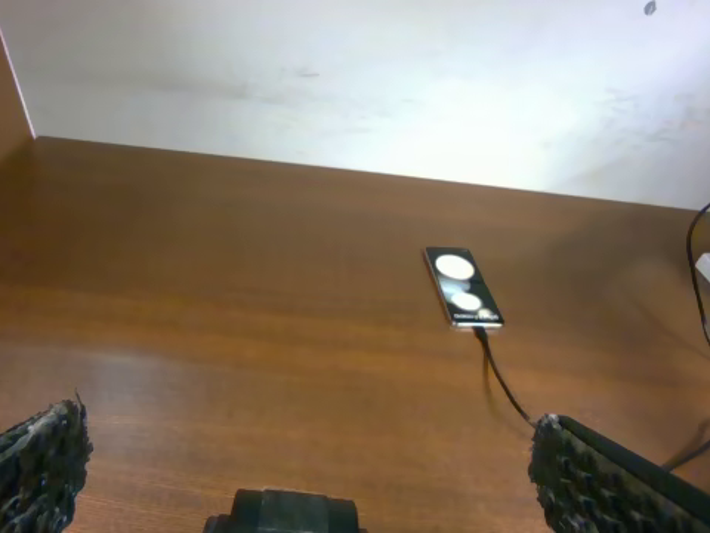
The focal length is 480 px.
In the real scene, the surface at <163, 123> and the white wall located at <438, 74> are separated by 500 millimetres, point to point.
The picture puts the white wall located at <438, 74> at a depth of 830 millimetres.
Depth comparison of the surface at <163, 123> and the surface at <252, 264>: the farther is the surface at <163, 123>.
Looking at the surface at <482, 438> and the surface at <626, 264>, the one further back is the surface at <626, 264>.
Judging by eye, the surface at <345, 347> is 564 millimetres from the camera.
The nearer to the camera, of the surface at <536, 357> and the surface at <31, 364>, is the surface at <31, 364>.
